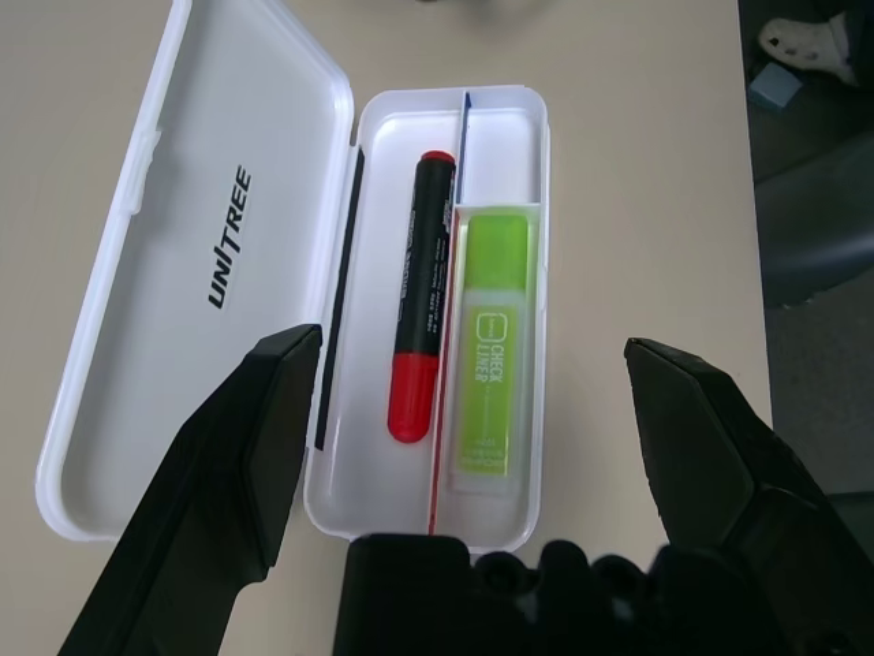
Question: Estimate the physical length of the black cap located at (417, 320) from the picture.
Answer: Around 4.9 inches long.

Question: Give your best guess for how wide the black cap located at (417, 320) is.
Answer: It's about 0.7 inches across.

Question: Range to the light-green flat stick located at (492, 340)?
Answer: The light-green flat stick located at (492, 340) sits about 8.1 inches away.

